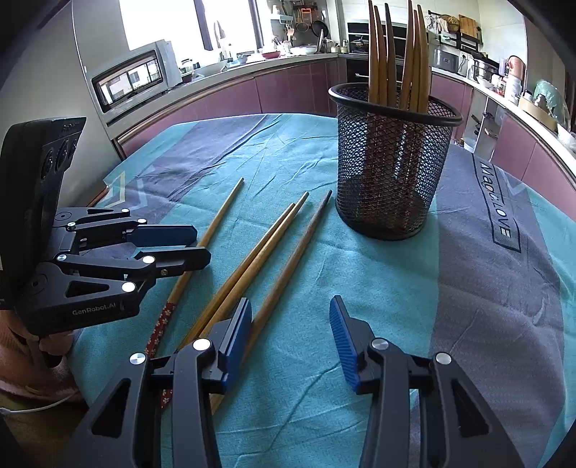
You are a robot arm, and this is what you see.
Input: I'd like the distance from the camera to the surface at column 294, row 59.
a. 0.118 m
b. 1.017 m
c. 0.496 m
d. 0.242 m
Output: b.
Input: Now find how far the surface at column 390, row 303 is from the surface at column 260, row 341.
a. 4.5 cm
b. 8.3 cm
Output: b.
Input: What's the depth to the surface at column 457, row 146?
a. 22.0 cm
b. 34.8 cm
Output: a.
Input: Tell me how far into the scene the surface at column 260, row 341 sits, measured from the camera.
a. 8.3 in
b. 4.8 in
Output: b.
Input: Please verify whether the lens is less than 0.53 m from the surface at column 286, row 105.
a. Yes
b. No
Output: b.
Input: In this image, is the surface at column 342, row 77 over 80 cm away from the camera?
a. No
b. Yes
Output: b.
